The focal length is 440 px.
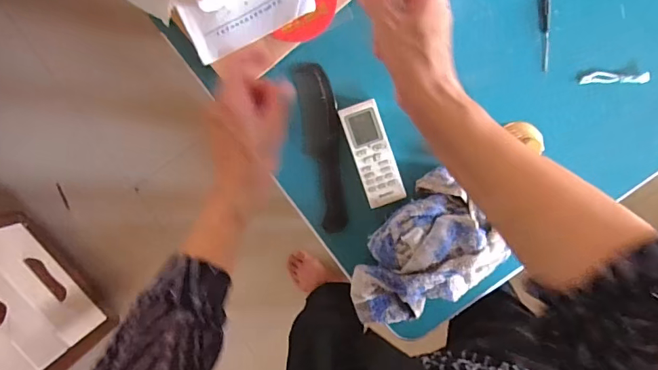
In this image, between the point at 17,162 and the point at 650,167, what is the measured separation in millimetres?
1378

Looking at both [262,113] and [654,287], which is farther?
[262,113]

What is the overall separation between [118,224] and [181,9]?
883mm

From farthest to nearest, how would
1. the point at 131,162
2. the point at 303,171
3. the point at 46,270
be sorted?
the point at 131,162
the point at 46,270
the point at 303,171

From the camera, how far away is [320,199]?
0.543 meters

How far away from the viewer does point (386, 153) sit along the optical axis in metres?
0.515

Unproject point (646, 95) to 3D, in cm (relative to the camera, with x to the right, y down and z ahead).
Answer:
(37.2, -10.4, 51.4)

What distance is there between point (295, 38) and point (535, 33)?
0.280 metres

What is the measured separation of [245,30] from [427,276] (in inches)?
13.50

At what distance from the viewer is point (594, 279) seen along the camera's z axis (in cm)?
28.3

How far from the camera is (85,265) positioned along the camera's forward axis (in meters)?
1.187

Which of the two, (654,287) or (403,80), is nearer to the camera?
(654,287)

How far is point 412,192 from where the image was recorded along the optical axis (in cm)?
52.5

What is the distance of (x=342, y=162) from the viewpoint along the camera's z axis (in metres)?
0.532

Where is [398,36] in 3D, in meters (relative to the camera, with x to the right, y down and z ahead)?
(0.053, -0.114, 0.336)

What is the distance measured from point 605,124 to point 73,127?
1.215 m

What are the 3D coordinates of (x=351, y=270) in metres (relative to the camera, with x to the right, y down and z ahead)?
(0.027, 0.107, 0.548)

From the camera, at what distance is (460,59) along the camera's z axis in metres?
0.534

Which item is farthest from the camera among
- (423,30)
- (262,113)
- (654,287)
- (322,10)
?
(322,10)

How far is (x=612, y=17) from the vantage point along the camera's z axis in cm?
50.8

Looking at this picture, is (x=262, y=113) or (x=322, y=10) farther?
(x=322, y=10)

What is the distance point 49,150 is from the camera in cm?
119.6

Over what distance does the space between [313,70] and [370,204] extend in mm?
175
